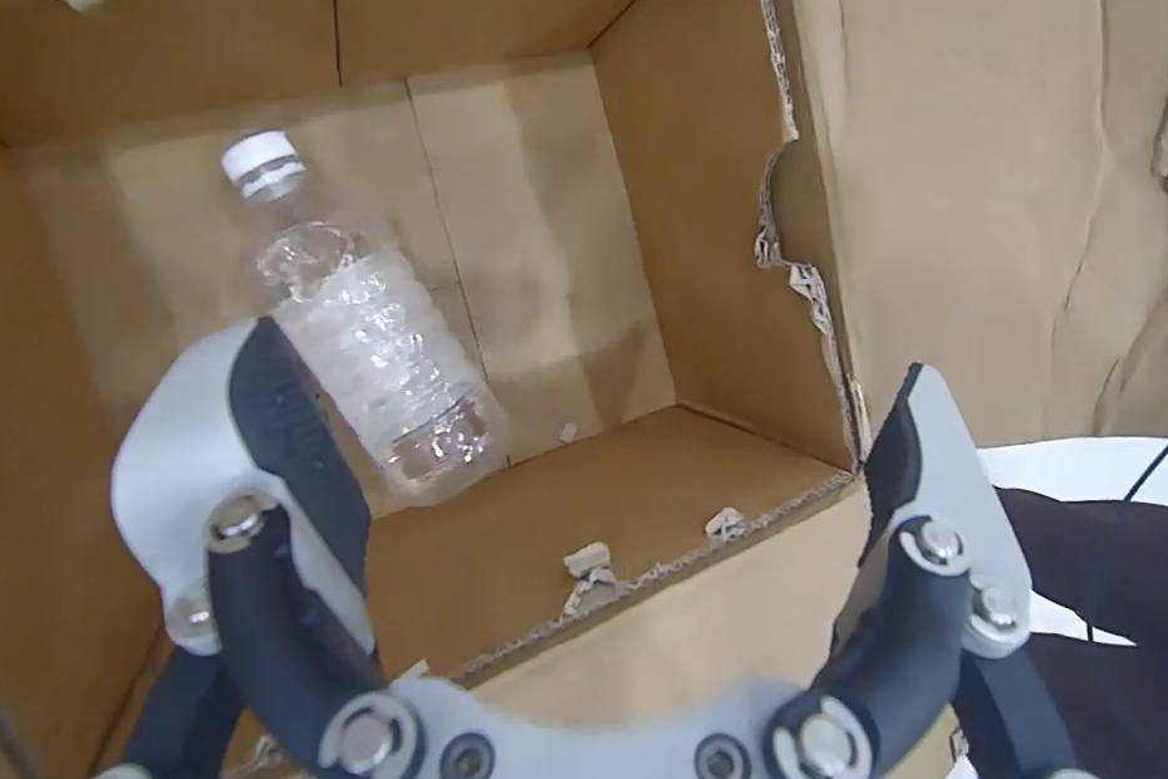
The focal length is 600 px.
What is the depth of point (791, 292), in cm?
25.5
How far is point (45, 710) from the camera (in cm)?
16.0
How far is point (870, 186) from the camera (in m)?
0.230
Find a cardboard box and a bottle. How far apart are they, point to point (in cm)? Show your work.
Cardboard box: at (675, 125), depth ≈ 29.8 cm
Bottle: at (356, 313), depth ≈ 27.8 cm
Offset in the image plane ≈ 17.8 cm
Depth offset = 29.8 - 27.8 = 2.0 cm
Straight-line distance = √(offset in the image plane² + depth offset²) = √(17.8² + 2.0²) = 17.9 cm
